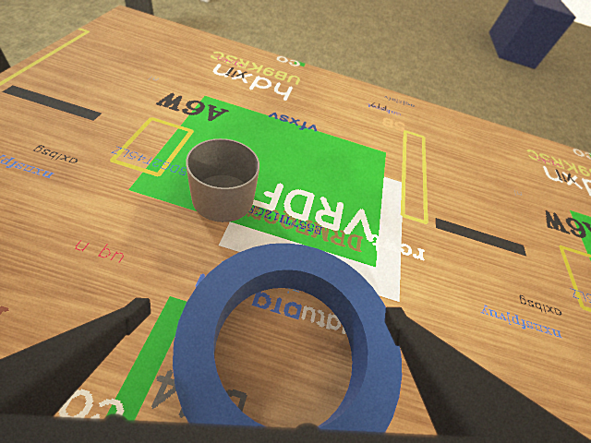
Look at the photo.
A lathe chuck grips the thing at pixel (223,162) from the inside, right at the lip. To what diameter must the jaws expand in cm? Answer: 4
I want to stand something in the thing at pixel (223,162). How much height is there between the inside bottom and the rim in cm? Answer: 3
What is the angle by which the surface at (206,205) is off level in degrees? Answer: 88
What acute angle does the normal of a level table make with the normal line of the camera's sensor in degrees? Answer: 38
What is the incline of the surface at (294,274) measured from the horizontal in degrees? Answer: 88
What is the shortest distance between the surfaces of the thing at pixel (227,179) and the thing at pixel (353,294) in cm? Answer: 4
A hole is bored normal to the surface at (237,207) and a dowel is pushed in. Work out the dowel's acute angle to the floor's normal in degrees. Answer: 88
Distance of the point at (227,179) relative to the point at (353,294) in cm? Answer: 13
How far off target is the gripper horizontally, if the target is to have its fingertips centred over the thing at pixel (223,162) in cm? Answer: 11
